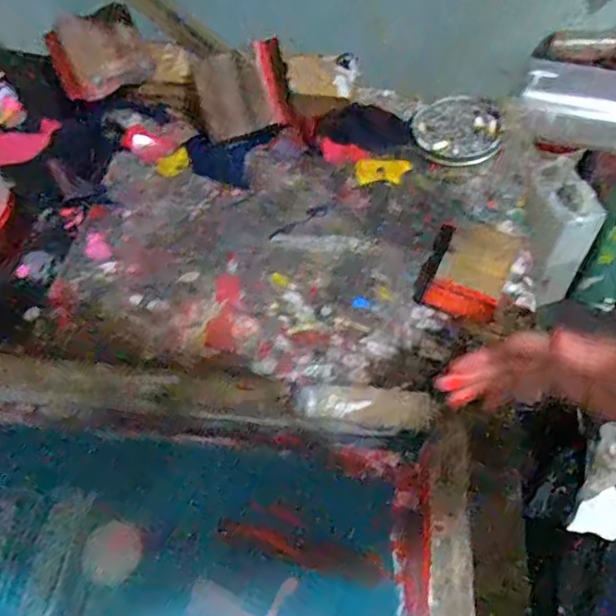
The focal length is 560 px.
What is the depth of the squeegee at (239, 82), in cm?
60.5
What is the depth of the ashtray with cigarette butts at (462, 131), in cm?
62.3
